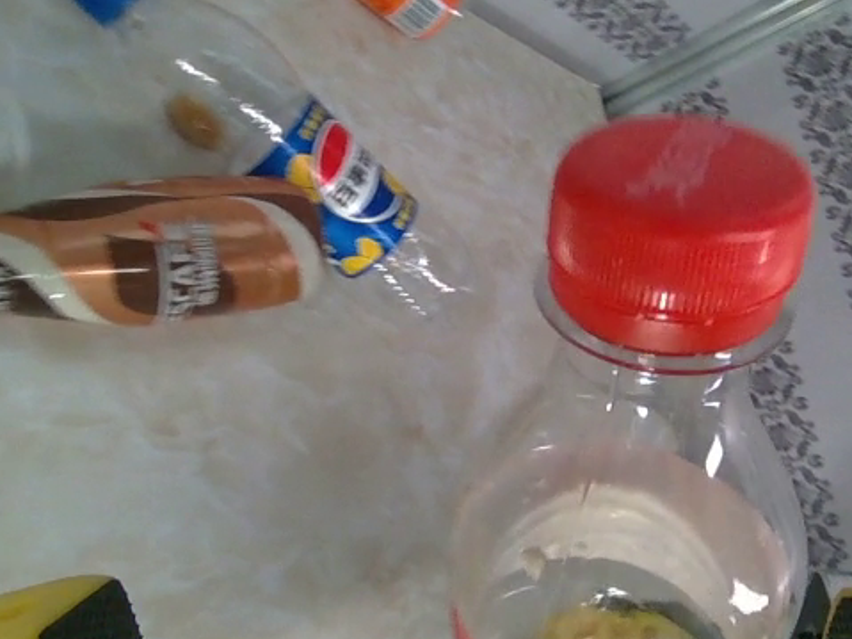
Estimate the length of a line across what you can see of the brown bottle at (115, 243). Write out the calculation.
Physical size ≈ 5.1 cm
Opposite edges: (110, 186), (123, 325)
Apparent size = √((123 − 110)² + (325 − 186)²) = 140 px
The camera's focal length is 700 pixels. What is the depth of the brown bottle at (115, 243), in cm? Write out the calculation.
Distance from the camera = focal length × physical size / apparent size = 700 × 5.1 / 140 = 25.5 cm
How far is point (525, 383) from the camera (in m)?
0.516
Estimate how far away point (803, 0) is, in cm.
68.5
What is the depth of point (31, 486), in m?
0.253
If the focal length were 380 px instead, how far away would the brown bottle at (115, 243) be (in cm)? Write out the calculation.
Distance from the camera = focal length × physical size / apparent size = 380 × 5.1 / 140 = 13.8 cm
